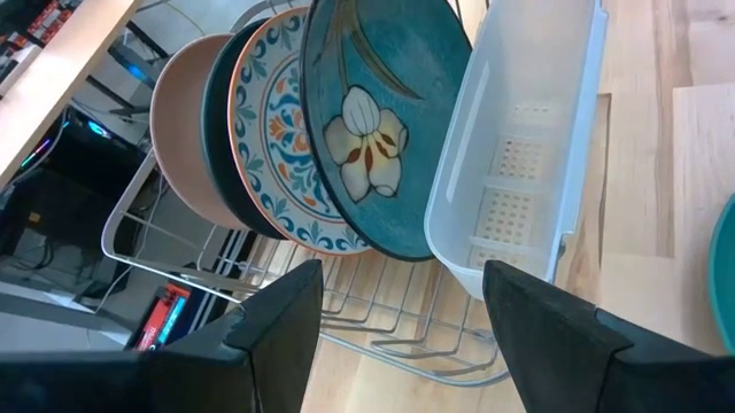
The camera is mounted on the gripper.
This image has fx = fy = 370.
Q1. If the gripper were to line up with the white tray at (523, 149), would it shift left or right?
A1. right

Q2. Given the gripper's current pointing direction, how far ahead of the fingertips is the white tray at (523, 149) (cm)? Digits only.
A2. 21.0

